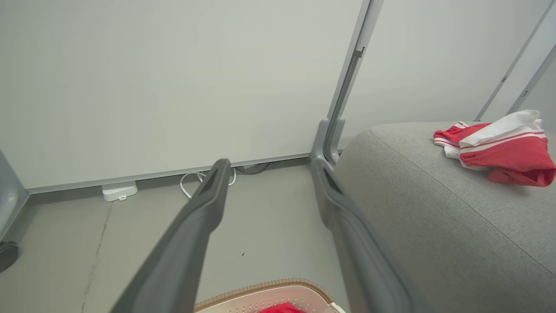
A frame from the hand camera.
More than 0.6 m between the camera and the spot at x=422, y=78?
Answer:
Yes.
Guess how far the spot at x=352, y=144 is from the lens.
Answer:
Around 0.601 m.
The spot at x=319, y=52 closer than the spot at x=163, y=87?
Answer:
No.
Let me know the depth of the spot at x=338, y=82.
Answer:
Around 0.752 m.
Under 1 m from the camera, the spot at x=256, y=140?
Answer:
Yes.
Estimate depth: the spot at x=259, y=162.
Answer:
Around 0.824 m.
